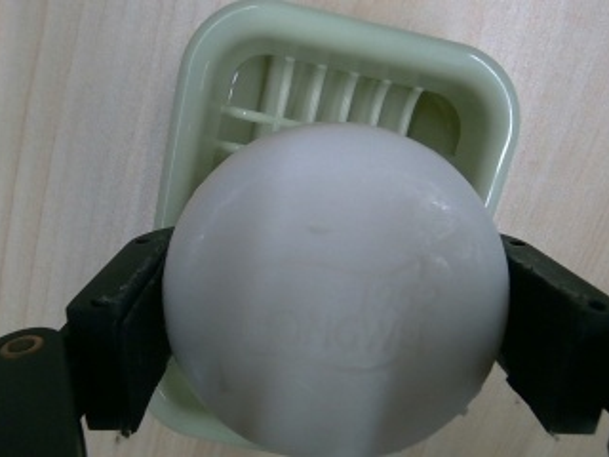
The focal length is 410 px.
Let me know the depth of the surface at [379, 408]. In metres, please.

0.074 metres

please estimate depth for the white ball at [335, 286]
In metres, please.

0.070 metres

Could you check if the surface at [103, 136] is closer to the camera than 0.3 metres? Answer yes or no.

yes

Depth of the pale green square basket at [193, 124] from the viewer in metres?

0.106 metres

